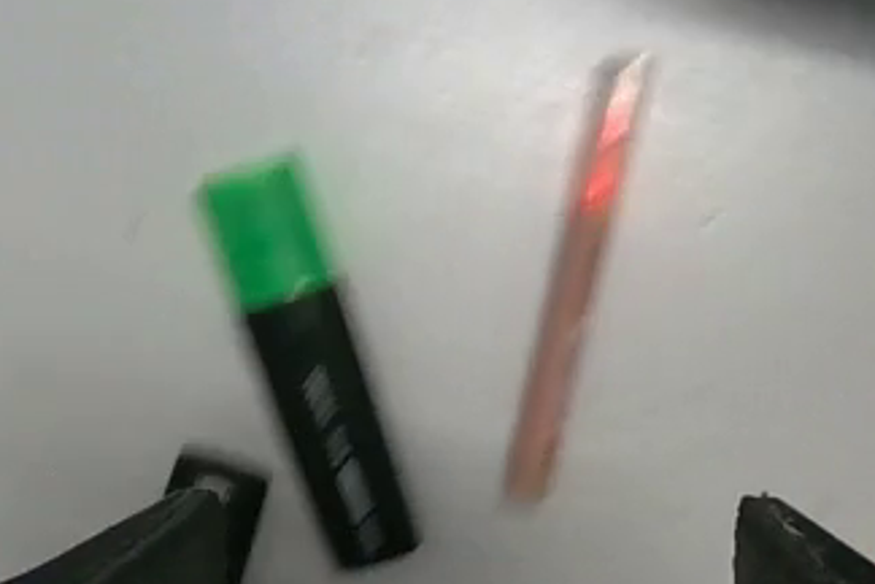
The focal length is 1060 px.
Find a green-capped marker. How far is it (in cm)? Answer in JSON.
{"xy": [311, 369], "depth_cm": 26.2}
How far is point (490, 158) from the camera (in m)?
0.27
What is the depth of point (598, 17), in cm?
27.0
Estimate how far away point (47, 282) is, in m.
0.27
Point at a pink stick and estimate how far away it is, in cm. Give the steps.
Location: (573, 314)
Edge pixels: (523, 500), (625, 55)
Apparent span = √((625 − 523)² + (500 − 55)²) = 457 px
Actual span ≈ 11.7 cm
Distance = focal length × actual span ÷ apparent span = 1060 × 11.7 ÷ 457 = 27.1 cm
